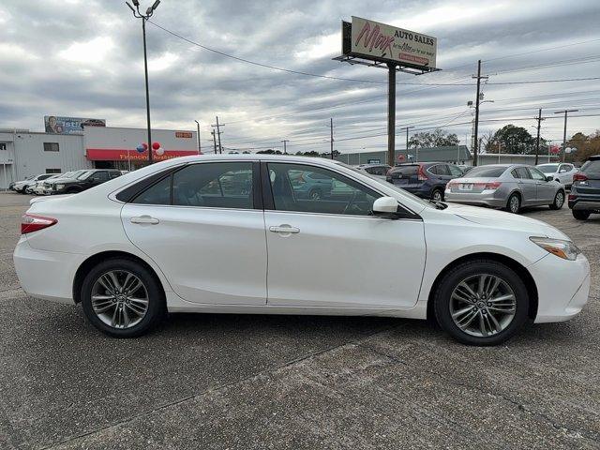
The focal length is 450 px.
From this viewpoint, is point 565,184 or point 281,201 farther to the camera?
point 565,184

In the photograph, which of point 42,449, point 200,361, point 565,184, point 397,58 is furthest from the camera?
point 397,58

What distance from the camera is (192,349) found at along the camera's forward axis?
3613 mm

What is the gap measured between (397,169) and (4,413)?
14782 mm

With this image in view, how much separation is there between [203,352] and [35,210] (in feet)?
6.45

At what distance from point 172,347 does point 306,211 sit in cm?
156

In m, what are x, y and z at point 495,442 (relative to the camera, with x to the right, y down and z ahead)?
(1.05, 1.17, 2.39)

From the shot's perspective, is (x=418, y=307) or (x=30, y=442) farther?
(x=418, y=307)

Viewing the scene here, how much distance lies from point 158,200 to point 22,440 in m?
1.97

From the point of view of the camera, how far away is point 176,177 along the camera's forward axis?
12.6 feet

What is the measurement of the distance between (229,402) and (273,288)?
1.05 meters

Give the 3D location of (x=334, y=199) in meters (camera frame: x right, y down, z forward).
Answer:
(0.28, -0.21, 3.67)

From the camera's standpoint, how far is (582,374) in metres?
3.12

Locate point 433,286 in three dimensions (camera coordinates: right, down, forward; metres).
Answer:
(1.07, 0.49, 3.58)

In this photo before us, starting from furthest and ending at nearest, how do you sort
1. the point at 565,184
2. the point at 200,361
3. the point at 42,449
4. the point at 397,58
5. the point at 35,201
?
the point at 397,58 > the point at 565,184 > the point at 35,201 > the point at 200,361 > the point at 42,449

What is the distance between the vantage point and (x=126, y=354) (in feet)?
11.6

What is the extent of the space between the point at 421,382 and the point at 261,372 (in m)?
1.12

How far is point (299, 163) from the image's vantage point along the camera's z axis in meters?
3.81

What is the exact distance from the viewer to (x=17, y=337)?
12.8 feet

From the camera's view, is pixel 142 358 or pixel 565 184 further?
pixel 565 184

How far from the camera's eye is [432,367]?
3229mm

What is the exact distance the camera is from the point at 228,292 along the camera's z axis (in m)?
3.67

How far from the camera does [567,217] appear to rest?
1163cm
